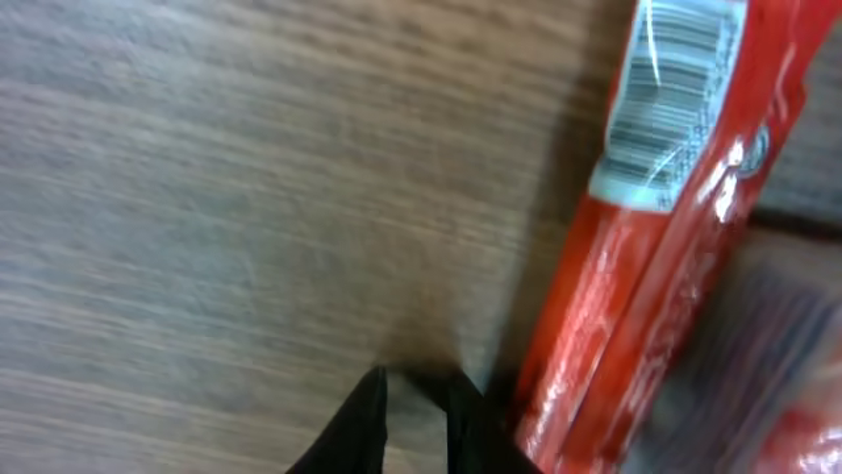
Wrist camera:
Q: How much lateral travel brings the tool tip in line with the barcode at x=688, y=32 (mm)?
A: Something like 40 millimetres right.
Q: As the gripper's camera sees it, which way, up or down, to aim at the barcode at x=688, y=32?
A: Up, in the image.
